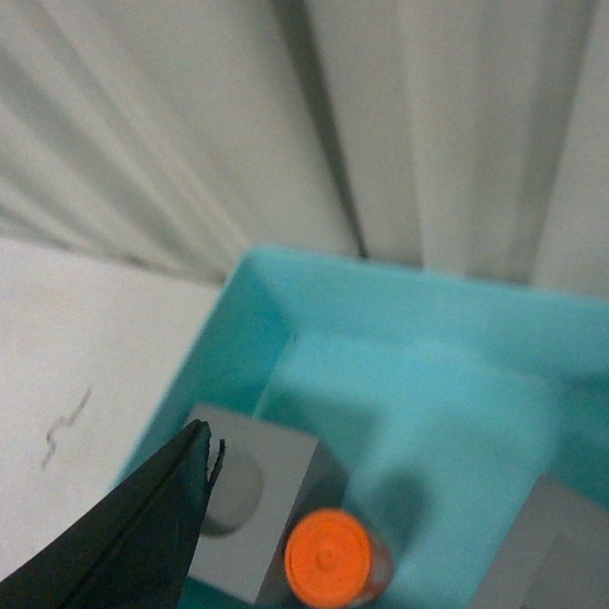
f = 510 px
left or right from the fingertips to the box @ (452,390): right
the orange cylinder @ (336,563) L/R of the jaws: left
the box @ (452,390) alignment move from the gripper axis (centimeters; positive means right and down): 6.3, 16.4
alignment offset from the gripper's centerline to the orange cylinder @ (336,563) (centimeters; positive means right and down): -1.6, 16.2
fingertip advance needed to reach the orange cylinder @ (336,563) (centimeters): 7.6
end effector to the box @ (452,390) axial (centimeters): 21.4
